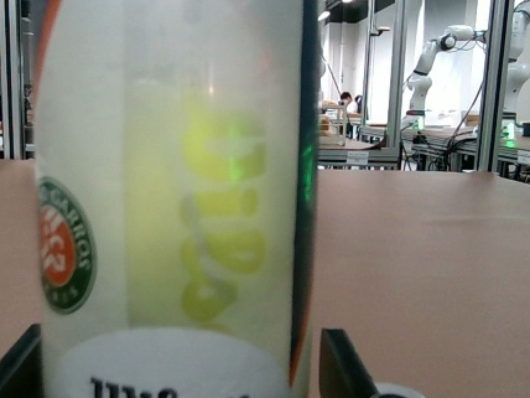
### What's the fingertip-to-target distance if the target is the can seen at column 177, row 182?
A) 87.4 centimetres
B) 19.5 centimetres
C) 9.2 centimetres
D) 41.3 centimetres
C

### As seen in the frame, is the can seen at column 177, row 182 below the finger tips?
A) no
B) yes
A

